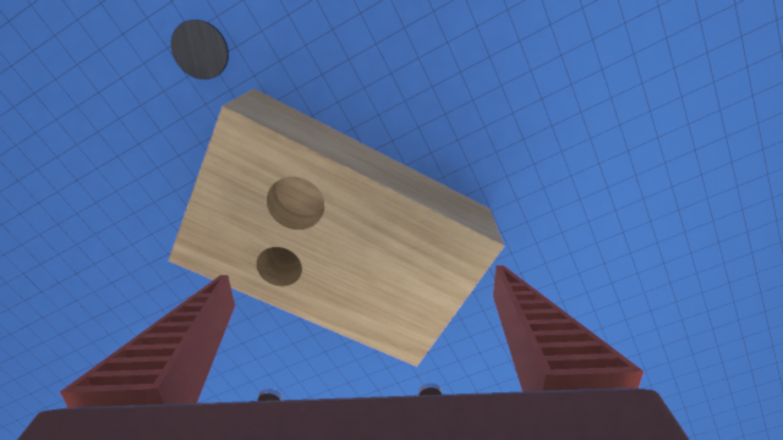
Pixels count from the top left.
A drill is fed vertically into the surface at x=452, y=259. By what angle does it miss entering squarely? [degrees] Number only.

0

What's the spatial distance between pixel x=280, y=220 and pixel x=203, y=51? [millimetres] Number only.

74

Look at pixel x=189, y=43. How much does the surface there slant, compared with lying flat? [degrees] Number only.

0

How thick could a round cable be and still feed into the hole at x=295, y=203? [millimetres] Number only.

22

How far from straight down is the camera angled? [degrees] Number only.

26

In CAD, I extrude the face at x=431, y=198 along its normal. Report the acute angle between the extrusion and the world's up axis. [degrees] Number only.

90

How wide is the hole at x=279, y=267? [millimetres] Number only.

19

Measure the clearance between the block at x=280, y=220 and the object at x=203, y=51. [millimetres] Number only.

13

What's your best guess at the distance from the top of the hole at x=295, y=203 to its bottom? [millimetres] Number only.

13

